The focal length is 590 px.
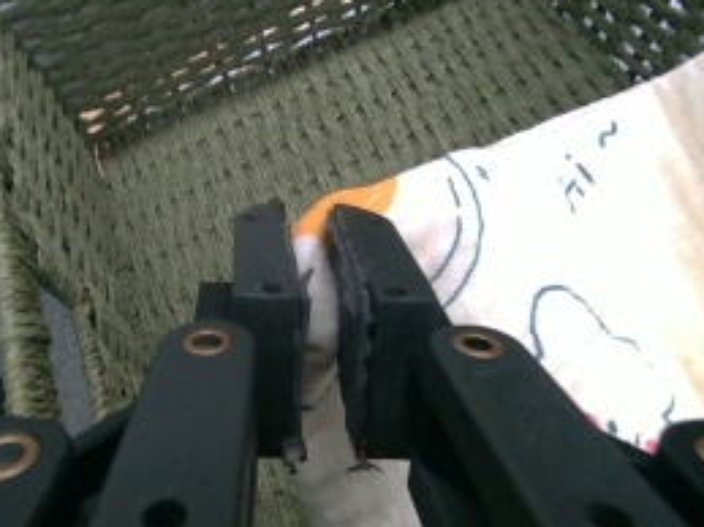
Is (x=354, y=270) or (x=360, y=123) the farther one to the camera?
(x=360, y=123)

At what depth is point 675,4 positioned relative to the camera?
0.819 ft

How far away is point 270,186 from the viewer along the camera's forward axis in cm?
28.7

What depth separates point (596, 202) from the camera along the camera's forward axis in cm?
14.3

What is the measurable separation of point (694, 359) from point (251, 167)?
8.46 inches

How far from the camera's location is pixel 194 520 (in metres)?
0.049

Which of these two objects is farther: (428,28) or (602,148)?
(428,28)

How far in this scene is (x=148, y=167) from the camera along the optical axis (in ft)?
0.990

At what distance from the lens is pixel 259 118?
0.310 meters

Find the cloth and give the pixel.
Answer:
[615, 281]

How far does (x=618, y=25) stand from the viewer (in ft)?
0.919

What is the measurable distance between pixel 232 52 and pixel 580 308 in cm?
23.9

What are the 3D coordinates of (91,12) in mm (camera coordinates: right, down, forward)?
(-118, -114, 254)

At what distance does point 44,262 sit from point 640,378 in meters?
0.163

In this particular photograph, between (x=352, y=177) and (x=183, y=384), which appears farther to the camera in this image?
(x=352, y=177)

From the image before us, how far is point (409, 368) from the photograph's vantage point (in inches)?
3.30

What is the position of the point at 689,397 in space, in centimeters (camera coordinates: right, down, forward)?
(6.7, 2.7, 12.8)
